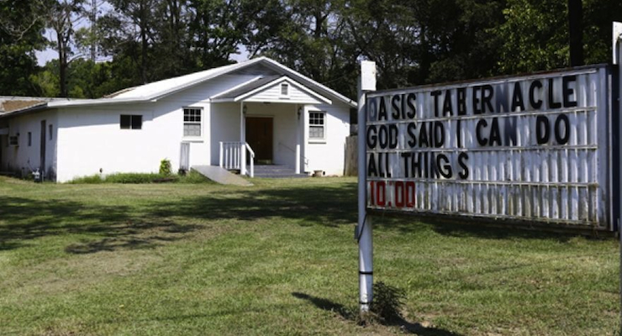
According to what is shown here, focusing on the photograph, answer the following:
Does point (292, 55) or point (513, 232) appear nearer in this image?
point (513, 232)

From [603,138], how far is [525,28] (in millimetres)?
18091

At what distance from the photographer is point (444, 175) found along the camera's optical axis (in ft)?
18.9

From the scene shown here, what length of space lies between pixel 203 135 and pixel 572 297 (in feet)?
76.2

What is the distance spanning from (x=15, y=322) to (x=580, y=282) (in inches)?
226

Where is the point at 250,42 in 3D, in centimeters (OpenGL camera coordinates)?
(-432, 903, -5081)

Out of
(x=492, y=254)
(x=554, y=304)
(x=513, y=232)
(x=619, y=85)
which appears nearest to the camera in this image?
(x=619, y=85)

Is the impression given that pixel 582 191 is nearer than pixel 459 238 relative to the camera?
Yes

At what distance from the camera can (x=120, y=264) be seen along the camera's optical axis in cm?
927

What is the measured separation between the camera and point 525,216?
16.9ft

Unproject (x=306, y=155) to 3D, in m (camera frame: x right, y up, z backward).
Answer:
(-0.20, 0.52, -30.25)

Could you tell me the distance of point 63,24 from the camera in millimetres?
48688

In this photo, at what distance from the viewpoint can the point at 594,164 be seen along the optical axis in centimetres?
470

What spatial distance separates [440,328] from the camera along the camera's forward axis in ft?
19.8

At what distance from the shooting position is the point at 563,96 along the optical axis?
4898 millimetres

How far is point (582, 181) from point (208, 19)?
159 ft

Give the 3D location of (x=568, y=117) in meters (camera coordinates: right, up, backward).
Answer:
(1.77, 0.35, -4.87)

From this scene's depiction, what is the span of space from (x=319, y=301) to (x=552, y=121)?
313 cm

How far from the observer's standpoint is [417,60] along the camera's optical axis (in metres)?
40.0

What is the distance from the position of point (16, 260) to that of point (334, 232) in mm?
5064

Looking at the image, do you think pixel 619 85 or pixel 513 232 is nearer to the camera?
pixel 619 85

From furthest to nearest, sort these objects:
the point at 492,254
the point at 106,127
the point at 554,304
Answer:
the point at 106,127 → the point at 492,254 → the point at 554,304

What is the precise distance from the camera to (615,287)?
743 centimetres
